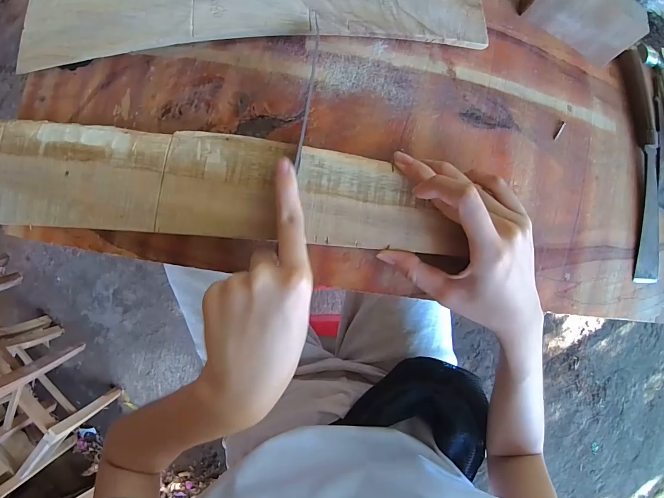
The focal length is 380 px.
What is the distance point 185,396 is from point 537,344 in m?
0.28

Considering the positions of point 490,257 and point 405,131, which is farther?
point 405,131

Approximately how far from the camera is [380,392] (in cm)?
42.5

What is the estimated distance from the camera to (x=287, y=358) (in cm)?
22.5

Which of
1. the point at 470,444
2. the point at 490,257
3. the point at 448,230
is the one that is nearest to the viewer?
the point at 490,257

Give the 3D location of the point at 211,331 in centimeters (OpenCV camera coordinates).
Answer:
(-7.2, 5.0, 21.7)

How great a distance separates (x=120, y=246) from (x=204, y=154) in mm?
114

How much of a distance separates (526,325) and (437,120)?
0.18 m

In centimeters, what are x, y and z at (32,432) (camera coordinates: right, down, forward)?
(-122.3, 80.4, 109.1)

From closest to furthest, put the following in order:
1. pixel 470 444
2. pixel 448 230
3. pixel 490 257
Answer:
pixel 490 257, pixel 448 230, pixel 470 444

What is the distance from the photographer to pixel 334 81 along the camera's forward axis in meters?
0.29

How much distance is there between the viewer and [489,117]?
11.79 inches

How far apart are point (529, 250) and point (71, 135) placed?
1.265 feet

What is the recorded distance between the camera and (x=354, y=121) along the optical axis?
0.30 m

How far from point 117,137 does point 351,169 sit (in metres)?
0.20

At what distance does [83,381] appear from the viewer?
3.835ft

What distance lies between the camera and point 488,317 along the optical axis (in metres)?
0.26

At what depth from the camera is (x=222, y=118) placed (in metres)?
0.29

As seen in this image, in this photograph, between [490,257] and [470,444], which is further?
[470,444]

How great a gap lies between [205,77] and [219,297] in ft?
0.65

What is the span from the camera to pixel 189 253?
0.30 meters

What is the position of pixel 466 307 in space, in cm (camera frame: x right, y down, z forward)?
(9.8, 4.1, 26.1)
